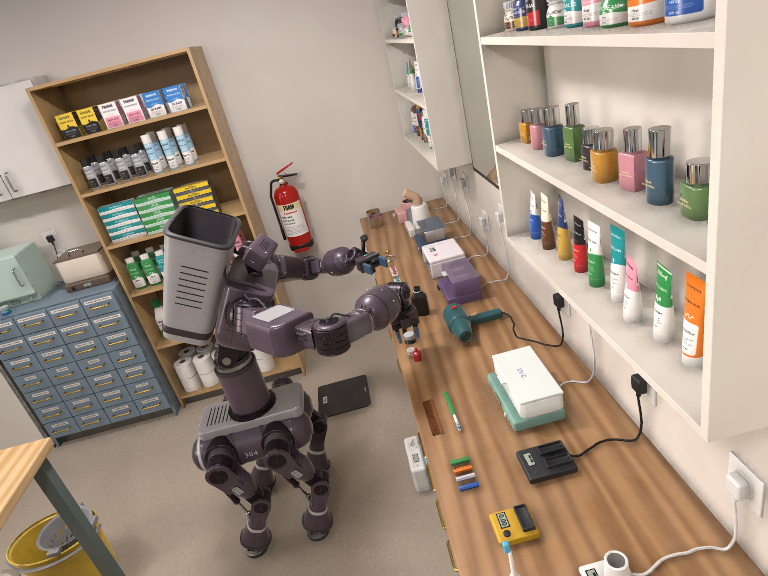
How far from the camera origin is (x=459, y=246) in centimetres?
241.2

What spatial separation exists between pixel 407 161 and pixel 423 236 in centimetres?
83.4

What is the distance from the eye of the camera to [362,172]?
326.3 cm

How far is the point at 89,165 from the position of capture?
2.790 meters

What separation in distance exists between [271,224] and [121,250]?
86.2cm

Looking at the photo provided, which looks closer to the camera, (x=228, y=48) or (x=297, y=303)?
(x=228, y=48)

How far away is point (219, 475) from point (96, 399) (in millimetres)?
1624

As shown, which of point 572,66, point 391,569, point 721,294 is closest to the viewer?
point 721,294

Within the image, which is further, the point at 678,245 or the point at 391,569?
the point at 391,569

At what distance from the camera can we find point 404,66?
2.983 metres

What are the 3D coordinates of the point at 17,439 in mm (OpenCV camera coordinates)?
(-2209, 913, 3249)

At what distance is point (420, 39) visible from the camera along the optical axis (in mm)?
2121

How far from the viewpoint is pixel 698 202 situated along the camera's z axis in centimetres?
74.6

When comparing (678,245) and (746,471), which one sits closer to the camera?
(678,245)

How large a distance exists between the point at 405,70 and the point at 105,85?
1620mm

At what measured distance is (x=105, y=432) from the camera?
3.357 metres

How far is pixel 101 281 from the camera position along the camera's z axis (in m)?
3.047

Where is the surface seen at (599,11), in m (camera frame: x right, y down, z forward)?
(0.323, -0.414, 0.807)

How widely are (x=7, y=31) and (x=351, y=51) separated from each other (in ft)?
5.742

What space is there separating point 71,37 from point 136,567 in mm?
2608

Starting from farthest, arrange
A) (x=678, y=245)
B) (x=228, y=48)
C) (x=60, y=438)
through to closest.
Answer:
(x=60, y=438) > (x=228, y=48) > (x=678, y=245)

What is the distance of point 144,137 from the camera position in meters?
2.756

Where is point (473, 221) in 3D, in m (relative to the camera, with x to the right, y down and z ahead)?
(0.444, -0.330, 2.674)
